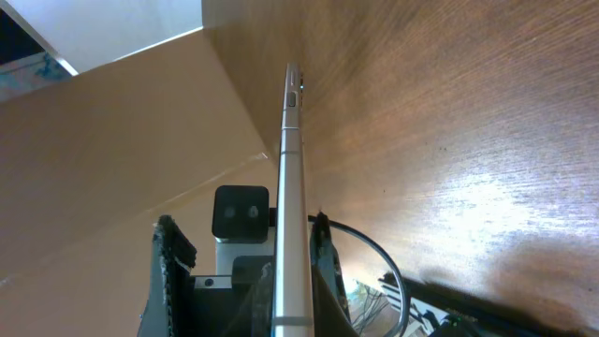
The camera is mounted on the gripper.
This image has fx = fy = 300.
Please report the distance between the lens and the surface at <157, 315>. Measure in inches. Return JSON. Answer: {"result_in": 5.5}
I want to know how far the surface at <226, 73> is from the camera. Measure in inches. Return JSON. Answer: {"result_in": 35.0}
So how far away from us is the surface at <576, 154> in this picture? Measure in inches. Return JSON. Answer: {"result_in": 7.8}
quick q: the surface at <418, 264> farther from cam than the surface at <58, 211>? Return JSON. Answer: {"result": false}
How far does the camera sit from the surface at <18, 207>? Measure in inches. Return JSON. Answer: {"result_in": 28.4}
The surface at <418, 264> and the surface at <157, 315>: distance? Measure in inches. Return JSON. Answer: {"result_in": 15.5}
